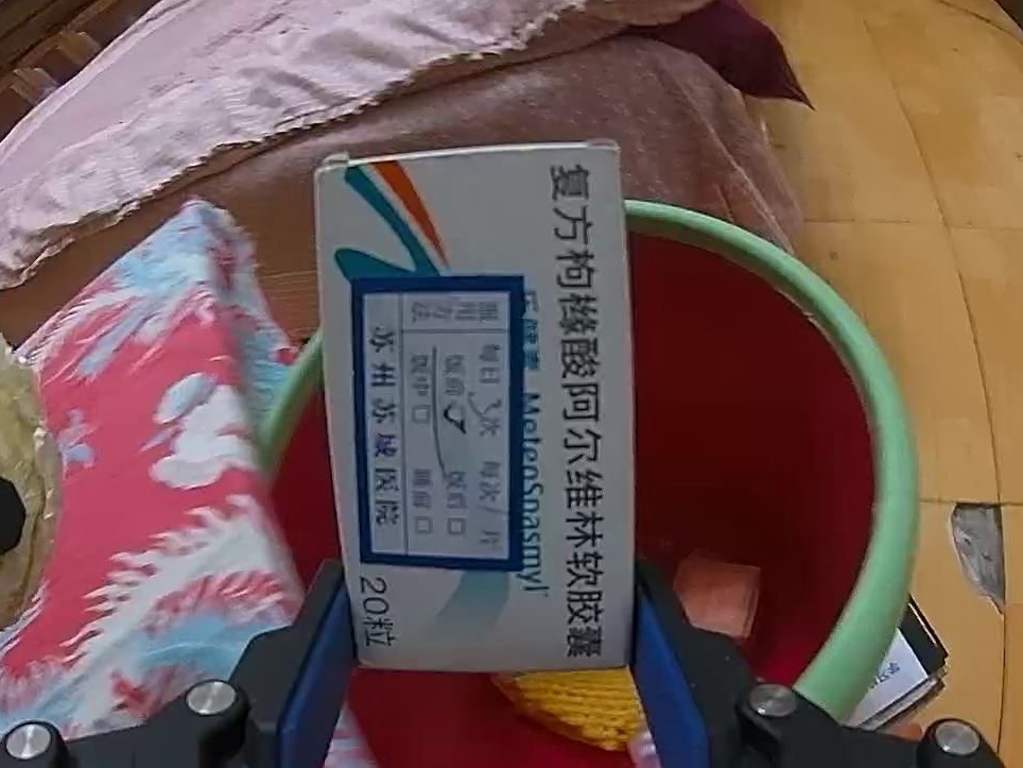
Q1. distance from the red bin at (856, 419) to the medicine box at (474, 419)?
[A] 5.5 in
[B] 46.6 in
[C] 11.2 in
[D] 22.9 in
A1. A

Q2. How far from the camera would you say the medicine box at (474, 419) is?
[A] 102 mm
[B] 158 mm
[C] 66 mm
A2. A

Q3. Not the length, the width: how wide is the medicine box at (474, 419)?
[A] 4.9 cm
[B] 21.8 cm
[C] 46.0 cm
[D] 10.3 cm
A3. A

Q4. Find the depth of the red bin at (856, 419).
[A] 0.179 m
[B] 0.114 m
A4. A

